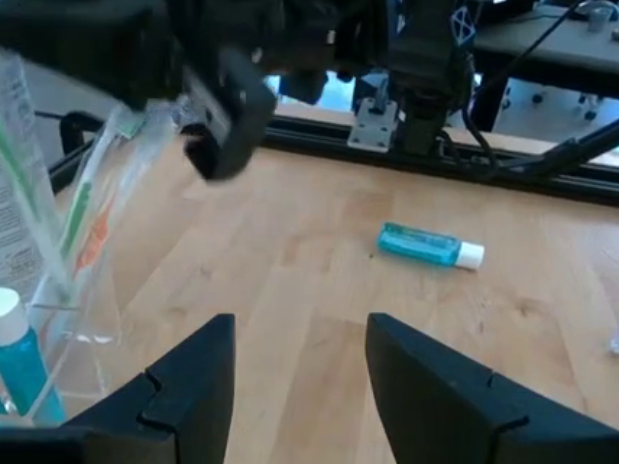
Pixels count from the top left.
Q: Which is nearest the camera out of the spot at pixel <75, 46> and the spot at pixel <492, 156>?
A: the spot at pixel <75, 46>
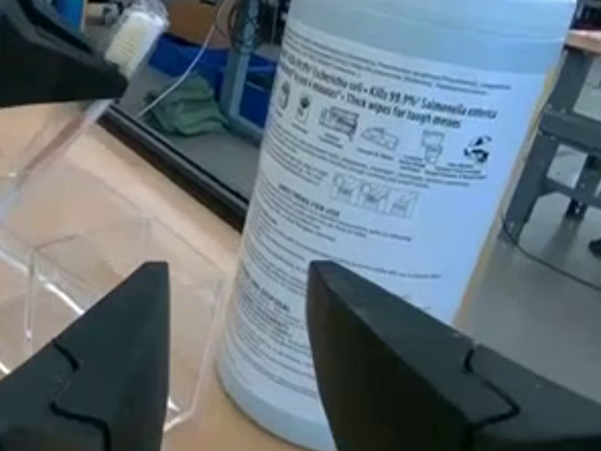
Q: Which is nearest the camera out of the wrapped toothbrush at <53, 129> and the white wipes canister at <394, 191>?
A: the white wipes canister
